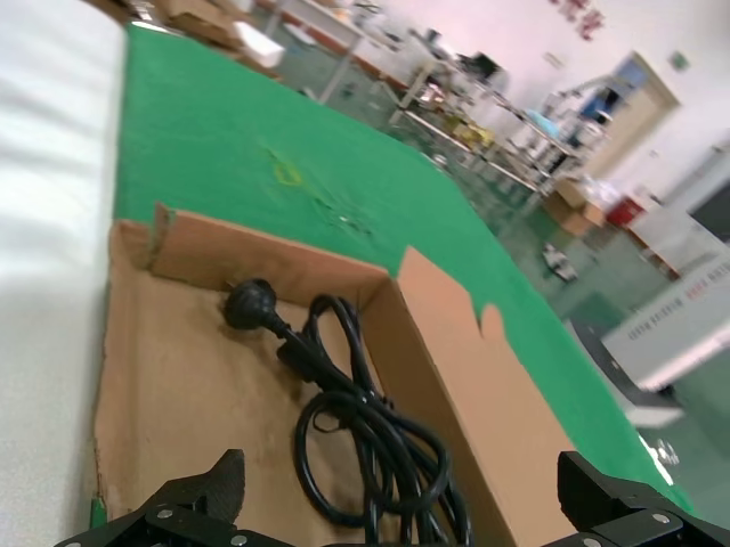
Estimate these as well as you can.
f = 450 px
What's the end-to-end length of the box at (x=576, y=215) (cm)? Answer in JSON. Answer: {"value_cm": 60.1}
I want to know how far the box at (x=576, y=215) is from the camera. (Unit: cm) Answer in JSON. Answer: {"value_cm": 503.2}
